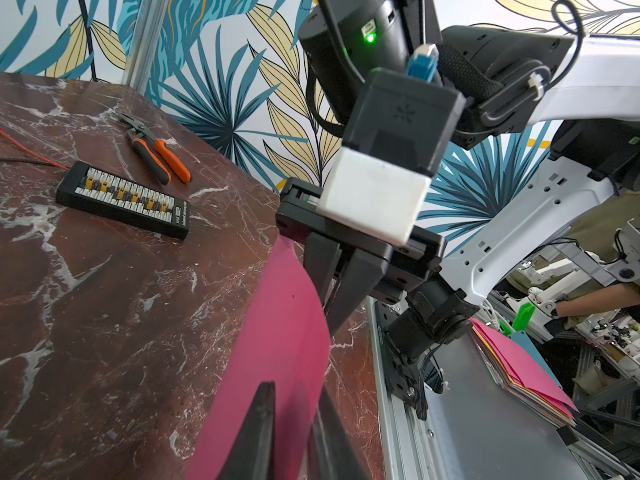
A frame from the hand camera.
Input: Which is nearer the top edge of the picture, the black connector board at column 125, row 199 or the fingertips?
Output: the black connector board at column 125, row 199
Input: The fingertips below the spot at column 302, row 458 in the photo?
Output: no
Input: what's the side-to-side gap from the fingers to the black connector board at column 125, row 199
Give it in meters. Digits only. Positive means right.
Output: -0.207
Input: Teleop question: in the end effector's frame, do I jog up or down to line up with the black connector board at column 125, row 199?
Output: down
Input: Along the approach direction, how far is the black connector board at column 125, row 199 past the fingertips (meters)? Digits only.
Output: 0.262
